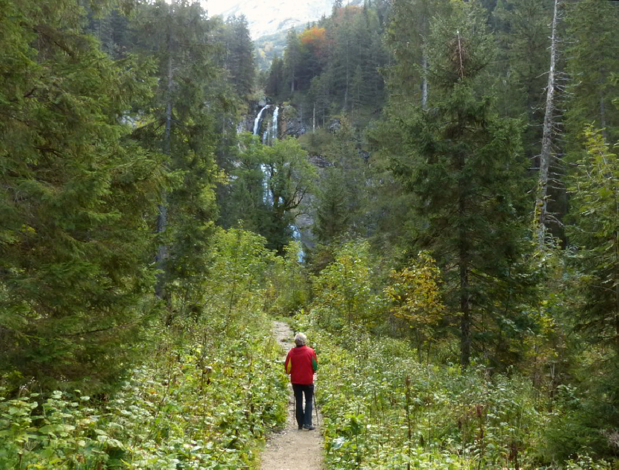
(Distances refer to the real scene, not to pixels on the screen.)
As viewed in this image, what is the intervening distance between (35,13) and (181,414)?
5.83m

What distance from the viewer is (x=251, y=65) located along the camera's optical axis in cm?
6025

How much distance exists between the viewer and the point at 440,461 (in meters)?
5.02

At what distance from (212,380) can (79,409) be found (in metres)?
2.89

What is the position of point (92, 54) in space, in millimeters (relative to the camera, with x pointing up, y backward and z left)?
(2623, -6375, 3148)

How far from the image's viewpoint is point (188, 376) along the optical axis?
703 centimetres

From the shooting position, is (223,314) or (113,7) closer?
(113,7)

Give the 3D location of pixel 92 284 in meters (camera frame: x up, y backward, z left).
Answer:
(-0.56, -5.00, 2.47)

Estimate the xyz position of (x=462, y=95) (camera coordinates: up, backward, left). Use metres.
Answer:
(3.57, -11.27, -3.91)

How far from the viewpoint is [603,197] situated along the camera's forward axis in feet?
20.5

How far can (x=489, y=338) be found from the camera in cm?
1094

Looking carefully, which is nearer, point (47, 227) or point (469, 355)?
point (47, 227)

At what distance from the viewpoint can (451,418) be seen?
22.9 ft

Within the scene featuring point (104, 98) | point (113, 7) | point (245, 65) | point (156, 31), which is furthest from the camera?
point (245, 65)

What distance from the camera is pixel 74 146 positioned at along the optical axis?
568 cm

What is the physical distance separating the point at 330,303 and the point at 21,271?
42.0 feet

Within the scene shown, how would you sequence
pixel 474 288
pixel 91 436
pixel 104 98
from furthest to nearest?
pixel 474 288, pixel 104 98, pixel 91 436

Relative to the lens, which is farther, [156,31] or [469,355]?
[156,31]

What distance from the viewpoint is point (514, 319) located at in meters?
10.9

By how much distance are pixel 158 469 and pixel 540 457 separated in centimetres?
565

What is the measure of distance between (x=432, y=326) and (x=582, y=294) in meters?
5.44

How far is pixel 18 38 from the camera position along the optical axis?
4852 mm

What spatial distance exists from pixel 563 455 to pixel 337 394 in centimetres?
382
